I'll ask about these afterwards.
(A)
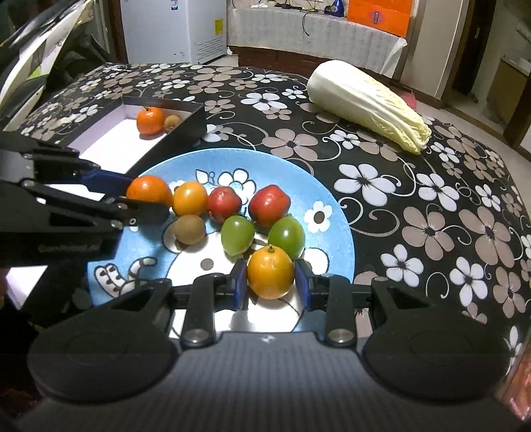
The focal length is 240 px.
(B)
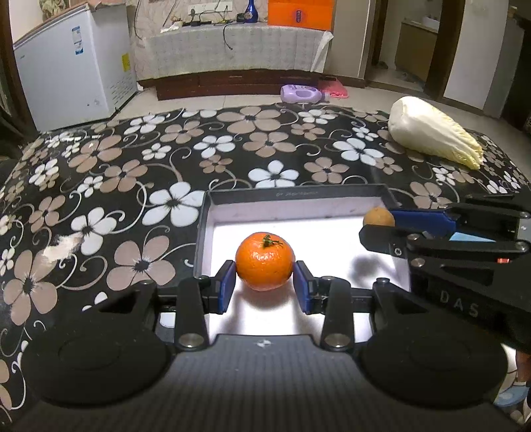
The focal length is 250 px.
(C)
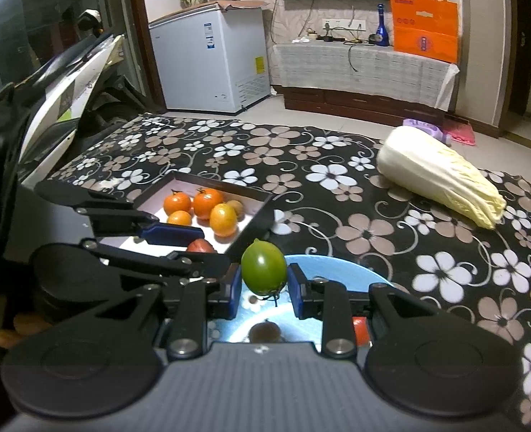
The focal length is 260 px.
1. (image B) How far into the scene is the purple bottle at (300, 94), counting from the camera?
Approximately 57.8 in.
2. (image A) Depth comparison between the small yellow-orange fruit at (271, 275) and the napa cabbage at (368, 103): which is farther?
The napa cabbage.
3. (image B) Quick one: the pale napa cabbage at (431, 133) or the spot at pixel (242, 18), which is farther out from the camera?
The spot at pixel (242, 18).
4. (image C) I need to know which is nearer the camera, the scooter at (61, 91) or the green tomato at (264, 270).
Should be the green tomato.
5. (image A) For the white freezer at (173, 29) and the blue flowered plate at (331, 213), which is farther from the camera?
It's the white freezer.
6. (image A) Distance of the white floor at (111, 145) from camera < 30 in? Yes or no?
yes
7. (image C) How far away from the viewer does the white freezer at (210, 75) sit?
Close to 69.3 in.
